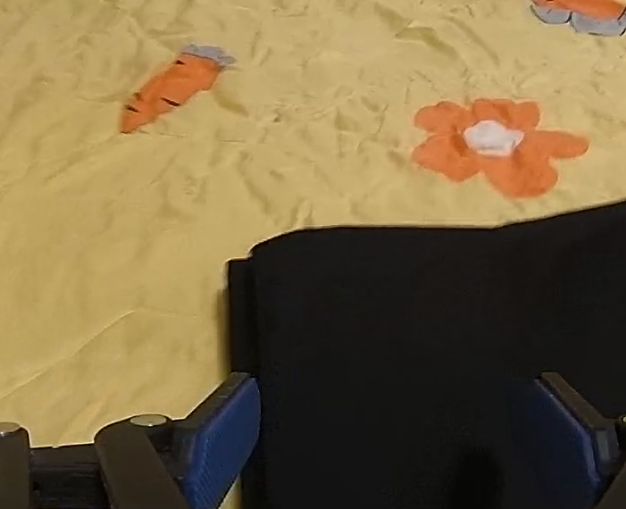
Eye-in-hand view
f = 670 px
**Which one is deeper in the image, the point at 79,480 or the yellow bedspread @ 45,203?**
yellow bedspread @ 45,203

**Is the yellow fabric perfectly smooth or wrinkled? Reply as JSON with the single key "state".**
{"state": "wrinkled"}

**the point at 38,219 or the point at 399,496 nearer to camera**
point at 399,496

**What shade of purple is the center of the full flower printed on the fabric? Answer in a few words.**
It's not purple; it's white.

**closer to camera: the point at 392,451 or the point at 603,110?**
point at 392,451

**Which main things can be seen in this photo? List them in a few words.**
Patterned fabric, black folded cloth, gripper fingers

**Roughly how far is the point at 38,219 from the yellow bedspread @ 45,203 in the actual scene, in cm?**
1.4

